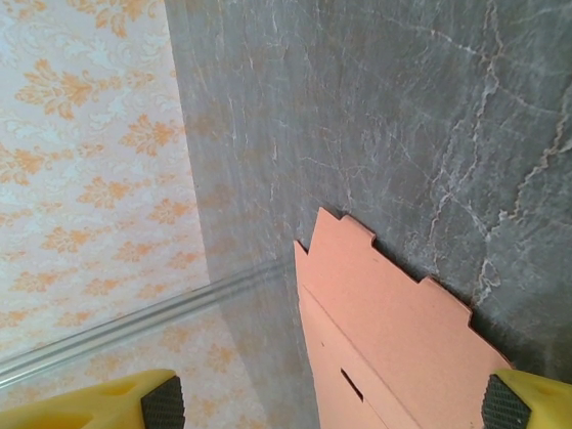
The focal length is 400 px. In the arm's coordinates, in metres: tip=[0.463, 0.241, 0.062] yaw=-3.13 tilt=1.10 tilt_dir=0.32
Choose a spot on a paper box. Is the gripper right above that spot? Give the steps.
Paper box: pixel (401, 368)
Where the gripper would land: (465, 319)
Gap right in the image: about -0.016 m
Gap up in the image: about -0.045 m
Image right, in the arm's axes = (cos(yaw), sin(yaw)) = (cos(-3.13), sin(-3.13)) = (-1.000, -0.012)
Image up, in the arm's axes = (-sin(yaw), cos(yaw)) = (0.012, -1.000)
Move = gap right * image right + gap up * image up = -0.016 * (-1.000, -0.012) + (-0.045) * (0.012, -1.000) = (0.015, 0.045) m
New position = tip + move = (0.463, 0.241) + (0.015, 0.045) = (0.478, 0.286) m
Length of the move = sqrt(0.015^2 + 0.045^2) = 0.047 m
Lined up (within 0.02 m)? 0.047 >= 0.02, so no
